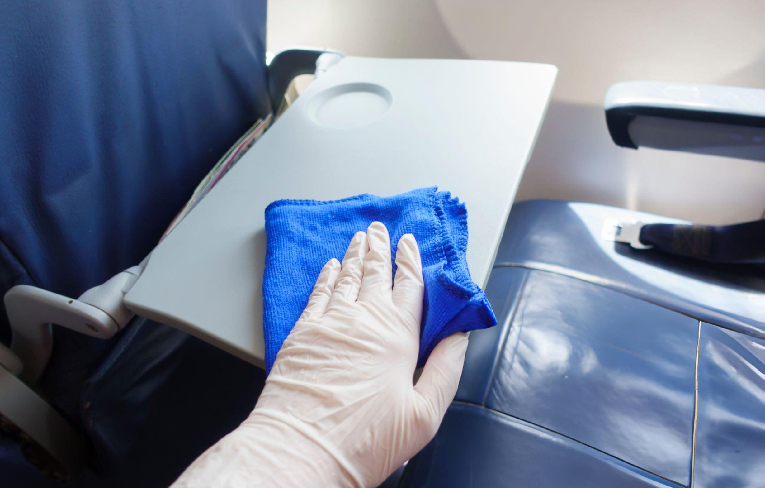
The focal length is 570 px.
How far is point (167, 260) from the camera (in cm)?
42.9
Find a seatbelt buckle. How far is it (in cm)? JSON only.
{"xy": [623, 233], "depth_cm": 61.5}
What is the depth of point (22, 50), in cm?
37.8
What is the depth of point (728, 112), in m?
0.50
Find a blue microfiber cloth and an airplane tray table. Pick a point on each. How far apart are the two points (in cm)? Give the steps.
Blue microfiber cloth: pixel (332, 239), depth ≈ 42.7 cm
Airplane tray table: pixel (351, 161), depth ≈ 49.2 cm
Offset in the image plane ≈ 6.9 cm
Depth offset = 49.2 - 42.7 = 6.5 cm
Straight-line distance = √(offset in the image plane² + depth offset²) = √(6.9² + 6.5²) = 9.5 cm
